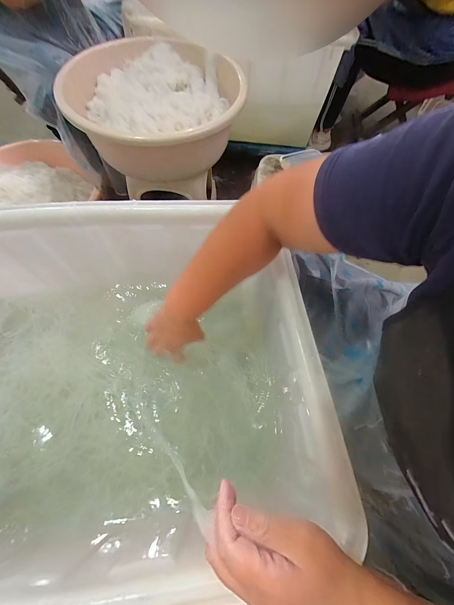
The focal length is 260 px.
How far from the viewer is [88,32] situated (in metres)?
0.860

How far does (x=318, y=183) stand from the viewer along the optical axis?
249 millimetres

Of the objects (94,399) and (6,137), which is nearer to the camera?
(94,399)

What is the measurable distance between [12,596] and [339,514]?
1.054 ft

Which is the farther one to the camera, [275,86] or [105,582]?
[275,86]

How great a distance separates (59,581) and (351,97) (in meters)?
1.947

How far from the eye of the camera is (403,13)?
0.846m

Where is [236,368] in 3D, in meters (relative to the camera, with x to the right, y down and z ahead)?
(0.021, 0.142, 0.564)

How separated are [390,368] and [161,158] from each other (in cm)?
62.2

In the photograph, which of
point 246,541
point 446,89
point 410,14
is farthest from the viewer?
point 446,89

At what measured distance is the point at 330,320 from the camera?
1.326 ft

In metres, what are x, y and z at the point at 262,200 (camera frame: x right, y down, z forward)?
(0.038, -0.112, 0.288)

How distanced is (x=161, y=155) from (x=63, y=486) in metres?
0.686

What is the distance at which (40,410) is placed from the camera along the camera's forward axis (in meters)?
0.522

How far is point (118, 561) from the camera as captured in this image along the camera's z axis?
0.291m

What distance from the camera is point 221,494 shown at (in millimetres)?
232

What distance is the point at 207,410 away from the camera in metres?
0.537

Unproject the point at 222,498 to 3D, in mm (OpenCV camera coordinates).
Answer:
(-4, 170, 229)

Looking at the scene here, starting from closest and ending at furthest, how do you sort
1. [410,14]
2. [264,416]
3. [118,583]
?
[118,583] → [264,416] → [410,14]

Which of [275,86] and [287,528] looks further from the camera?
[275,86]

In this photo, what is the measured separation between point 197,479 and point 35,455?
0.300 metres

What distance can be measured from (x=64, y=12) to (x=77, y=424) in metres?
1.157

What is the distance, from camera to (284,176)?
0.266 m
